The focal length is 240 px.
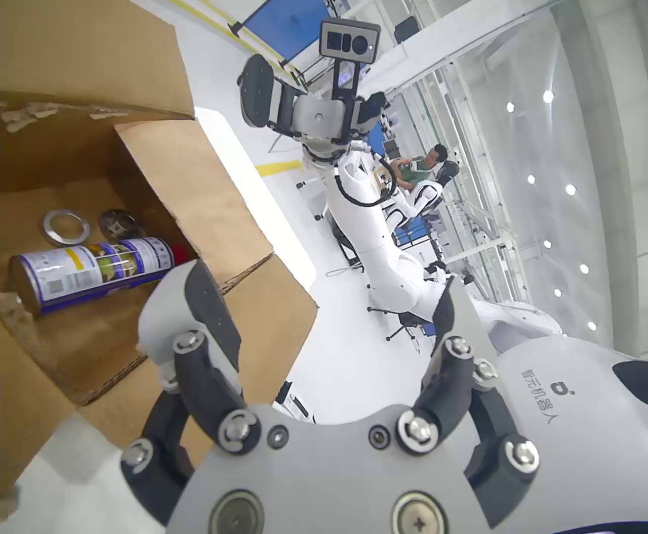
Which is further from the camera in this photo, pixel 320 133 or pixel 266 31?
pixel 266 31

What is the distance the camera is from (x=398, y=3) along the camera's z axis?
17.144 feet

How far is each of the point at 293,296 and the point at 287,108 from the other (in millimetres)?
252

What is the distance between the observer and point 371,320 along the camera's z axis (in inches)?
118.85

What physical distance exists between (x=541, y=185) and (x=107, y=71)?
8.592 meters

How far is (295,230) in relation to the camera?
2.218m

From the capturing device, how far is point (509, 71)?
5.945 meters

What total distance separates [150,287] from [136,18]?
342 millimetres

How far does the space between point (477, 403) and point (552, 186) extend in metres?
8.328

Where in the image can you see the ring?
(66, 228)

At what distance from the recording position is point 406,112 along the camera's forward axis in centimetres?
680.1

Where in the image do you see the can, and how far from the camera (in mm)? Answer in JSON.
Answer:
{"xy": [91, 275], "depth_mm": 252}

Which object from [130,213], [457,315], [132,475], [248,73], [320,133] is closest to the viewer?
[132,475]

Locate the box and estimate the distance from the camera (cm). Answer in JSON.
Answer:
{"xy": [212, 202], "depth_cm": 33.7}

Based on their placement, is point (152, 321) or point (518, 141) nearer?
point (152, 321)

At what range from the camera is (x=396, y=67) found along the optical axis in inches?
201.70

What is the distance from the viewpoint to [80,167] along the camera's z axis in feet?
0.999

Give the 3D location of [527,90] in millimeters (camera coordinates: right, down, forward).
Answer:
(5006, -4487, 5669)

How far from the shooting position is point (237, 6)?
7.213ft

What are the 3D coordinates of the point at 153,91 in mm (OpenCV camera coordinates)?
(-217, -214, 278)
